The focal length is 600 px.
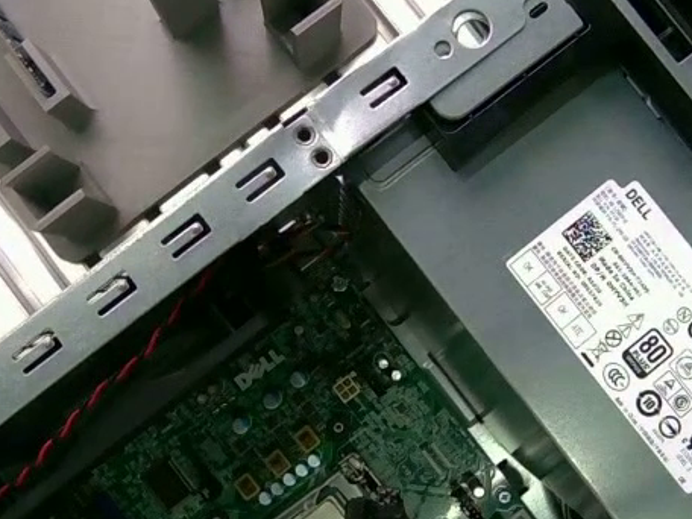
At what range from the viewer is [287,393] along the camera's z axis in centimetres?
29.3

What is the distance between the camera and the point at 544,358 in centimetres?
15.7

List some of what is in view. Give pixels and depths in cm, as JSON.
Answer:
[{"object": "power supply", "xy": [566, 284], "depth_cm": 15.9}]

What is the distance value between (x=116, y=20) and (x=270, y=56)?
0.08 m

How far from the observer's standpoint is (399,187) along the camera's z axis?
15.9 centimetres

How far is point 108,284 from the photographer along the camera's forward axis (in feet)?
0.46

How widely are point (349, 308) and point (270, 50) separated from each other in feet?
0.47

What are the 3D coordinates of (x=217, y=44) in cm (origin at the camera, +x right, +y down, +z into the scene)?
(-6.7, -11.3, 31.7)

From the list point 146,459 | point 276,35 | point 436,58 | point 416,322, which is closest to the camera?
point 436,58

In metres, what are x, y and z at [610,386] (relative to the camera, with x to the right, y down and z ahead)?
(0.070, 0.033, 0.157)

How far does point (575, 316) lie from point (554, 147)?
0.148ft

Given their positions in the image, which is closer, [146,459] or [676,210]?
[676,210]

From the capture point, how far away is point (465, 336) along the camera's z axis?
0.17 m

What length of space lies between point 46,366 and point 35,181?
0.558ft

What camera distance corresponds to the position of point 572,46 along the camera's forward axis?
0.15 m

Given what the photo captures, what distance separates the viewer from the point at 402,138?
0.522 feet

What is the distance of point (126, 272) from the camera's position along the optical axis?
0.14m

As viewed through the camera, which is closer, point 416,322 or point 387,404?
point 416,322
